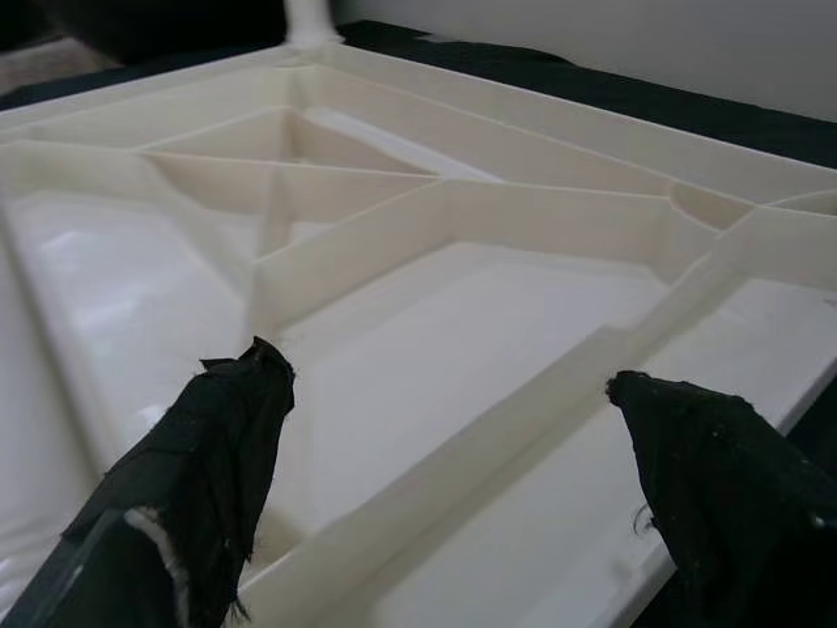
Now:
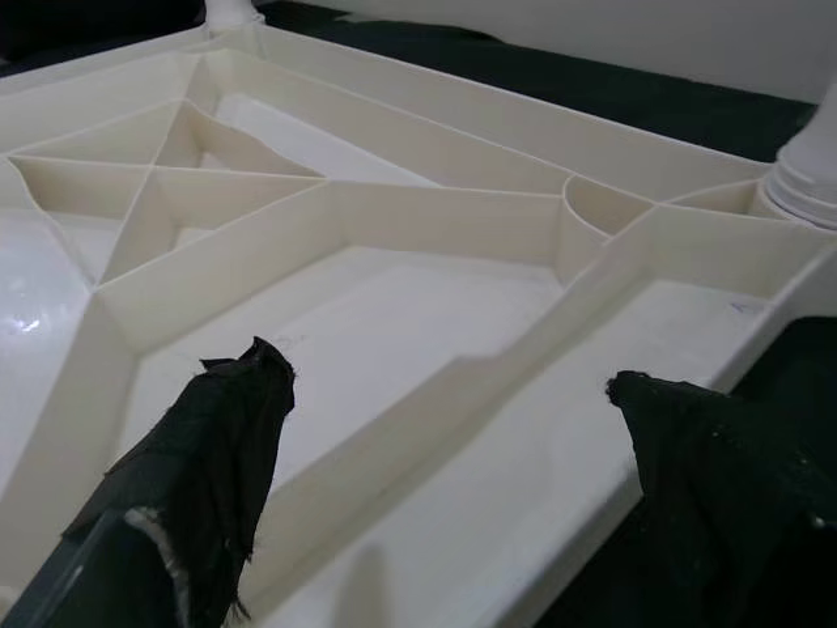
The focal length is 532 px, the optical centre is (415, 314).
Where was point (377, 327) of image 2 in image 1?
[478, 310]
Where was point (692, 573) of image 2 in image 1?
on the gripper
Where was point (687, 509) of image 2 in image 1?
on the gripper
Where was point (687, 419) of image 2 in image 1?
on the gripper
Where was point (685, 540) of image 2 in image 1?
on the gripper
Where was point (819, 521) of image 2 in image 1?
on the gripper
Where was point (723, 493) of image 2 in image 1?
on the gripper
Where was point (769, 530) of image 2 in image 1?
on the gripper
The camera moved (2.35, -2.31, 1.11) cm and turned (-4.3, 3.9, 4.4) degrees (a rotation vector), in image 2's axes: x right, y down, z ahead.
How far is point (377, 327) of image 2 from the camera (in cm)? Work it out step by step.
Same point in image 1: (478, 310)
Lens distortion: small
With the camera's turn undone = (478, 310) rotated by (4.3, -3.9, -4.4) degrees = (440, 267)
Parallax in x = 440 − 377 = 63 px
Pixels from centre = 440 − 415 = 25 px
Depth = (focal length × move right − pixels from centre × move ahead) / parallax = (532 × 2.35 − 25 × 1.11) / 63 = (1250.2 − 27.75) / 63 = 1222.45 / 63 = 19.4 cm
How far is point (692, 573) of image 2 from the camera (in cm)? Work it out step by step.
Same point in image 1: it moves with the camera, so can't triangulate
Estimated depth ≈ 7.4 cm
